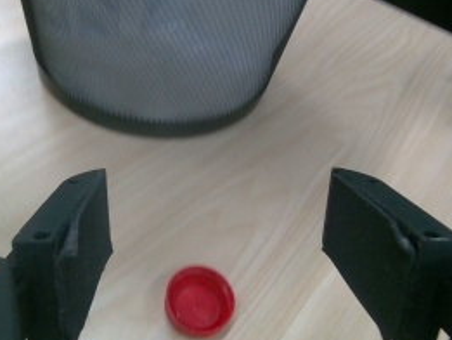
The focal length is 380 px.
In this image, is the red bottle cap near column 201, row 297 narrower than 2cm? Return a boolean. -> False
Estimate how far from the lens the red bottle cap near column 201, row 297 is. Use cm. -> 18
